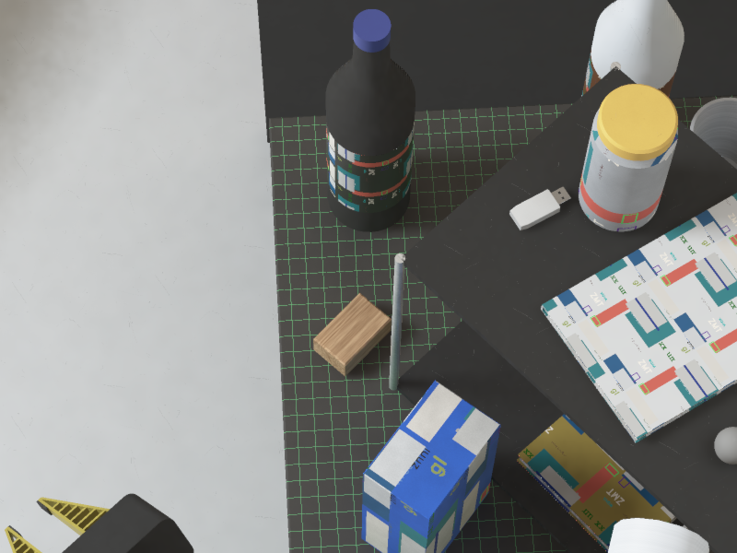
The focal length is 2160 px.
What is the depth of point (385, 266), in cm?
196.0
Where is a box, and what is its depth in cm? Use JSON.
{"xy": [429, 476], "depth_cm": 169.9}
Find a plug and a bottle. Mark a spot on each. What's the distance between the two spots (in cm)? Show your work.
Plug: pixel (539, 207), depth ≈ 167.7 cm
Bottle: pixel (369, 131), depth ≈ 180.2 cm
Gap in the image plane ≈ 14.8 cm
Depth gap = 180.2 - 167.7 = 12.5 cm
Distance = √(gap in the image plane² + depth gap²) = √(14.8² + 12.5²) = 19.4 cm
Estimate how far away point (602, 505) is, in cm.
184.5
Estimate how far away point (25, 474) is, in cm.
253.7
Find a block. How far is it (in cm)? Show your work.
Location: (352, 335)
Edge pixels: (327, 359), (378, 309)
Size in the image = √((378 - 327)² + (359 - 309)²) = 71 px
True size ≈ 6.4 cm
Distance = focal length × true size / size in the image = 2160 × 6.4 / 71 = 194.7 cm
